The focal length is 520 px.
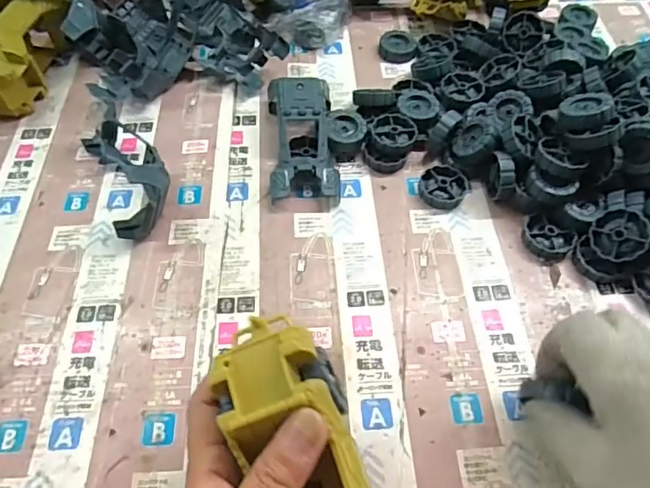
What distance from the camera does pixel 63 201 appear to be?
442 mm

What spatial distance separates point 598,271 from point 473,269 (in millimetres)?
94

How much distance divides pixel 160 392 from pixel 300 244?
14.9 cm

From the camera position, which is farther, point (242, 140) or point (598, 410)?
point (242, 140)

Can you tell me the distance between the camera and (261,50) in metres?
0.508

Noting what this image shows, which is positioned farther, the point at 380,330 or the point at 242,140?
the point at 242,140

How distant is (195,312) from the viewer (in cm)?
37.9

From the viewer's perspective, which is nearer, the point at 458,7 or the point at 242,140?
the point at 242,140

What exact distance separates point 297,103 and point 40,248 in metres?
0.238

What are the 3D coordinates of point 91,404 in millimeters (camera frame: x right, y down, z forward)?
(-154, 106, 345)

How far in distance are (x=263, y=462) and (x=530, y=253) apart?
0.914 ft

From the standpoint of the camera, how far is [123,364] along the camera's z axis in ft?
1.179

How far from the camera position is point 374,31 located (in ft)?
1.858

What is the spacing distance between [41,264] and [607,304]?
1.415 feet

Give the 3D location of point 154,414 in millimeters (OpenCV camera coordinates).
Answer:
(-111, 111, 340)

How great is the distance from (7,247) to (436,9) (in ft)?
1.513

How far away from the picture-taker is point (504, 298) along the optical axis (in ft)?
1.293

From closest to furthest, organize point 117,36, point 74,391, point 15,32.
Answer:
point 74,391, point 15,32, point 117,36

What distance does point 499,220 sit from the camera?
43.2 centimetres

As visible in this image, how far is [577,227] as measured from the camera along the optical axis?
0.410 metres

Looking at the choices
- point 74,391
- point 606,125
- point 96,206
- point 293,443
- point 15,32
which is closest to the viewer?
point 293,443

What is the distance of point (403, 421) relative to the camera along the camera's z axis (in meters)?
0.339

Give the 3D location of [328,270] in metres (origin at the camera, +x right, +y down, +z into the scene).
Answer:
(0.003, 0.020, 0.401)
